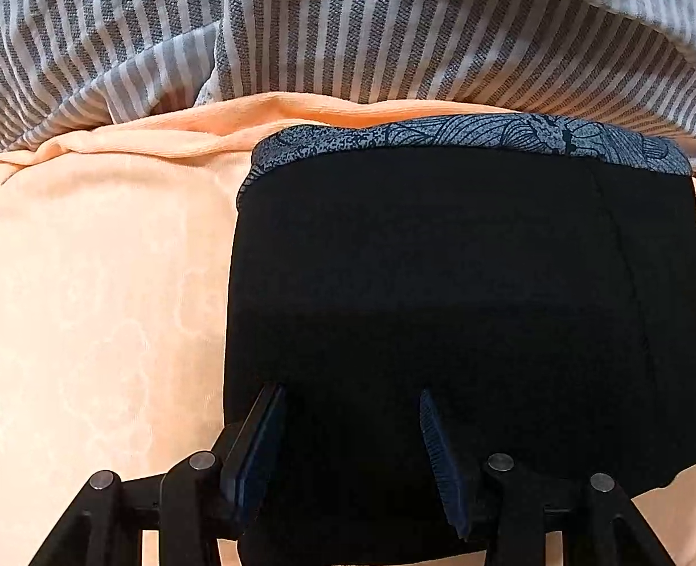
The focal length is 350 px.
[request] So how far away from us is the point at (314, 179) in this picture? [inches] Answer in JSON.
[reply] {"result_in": 6.2}
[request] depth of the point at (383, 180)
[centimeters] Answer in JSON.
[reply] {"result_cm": 15.5}
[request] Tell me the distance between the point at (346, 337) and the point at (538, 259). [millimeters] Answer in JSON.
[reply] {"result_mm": 92}
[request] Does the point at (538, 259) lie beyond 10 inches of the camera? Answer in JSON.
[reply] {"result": false}
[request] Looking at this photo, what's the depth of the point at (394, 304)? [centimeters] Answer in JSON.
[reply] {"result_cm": 14.1}
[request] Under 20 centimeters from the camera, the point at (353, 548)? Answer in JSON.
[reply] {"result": true}
